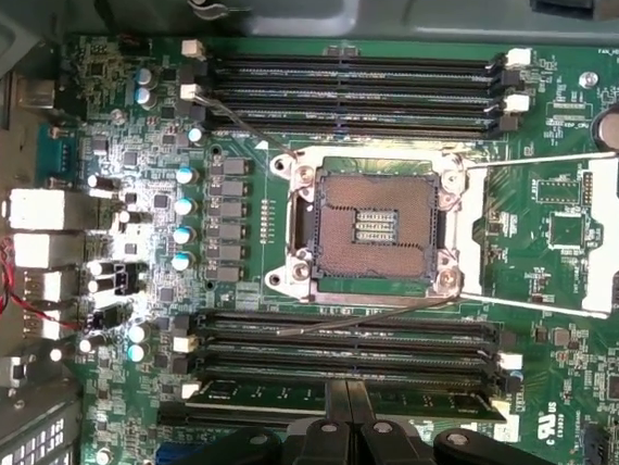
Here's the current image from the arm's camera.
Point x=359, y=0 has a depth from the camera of 18 cm.
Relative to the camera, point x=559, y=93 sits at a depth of 20 cm.
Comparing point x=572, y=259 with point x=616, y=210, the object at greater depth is point x=572, y=259.
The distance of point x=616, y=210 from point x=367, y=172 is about 10 cm.
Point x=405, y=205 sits 21 cm from the camera.
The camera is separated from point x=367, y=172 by 21 cm.
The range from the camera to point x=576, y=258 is 20 cm.
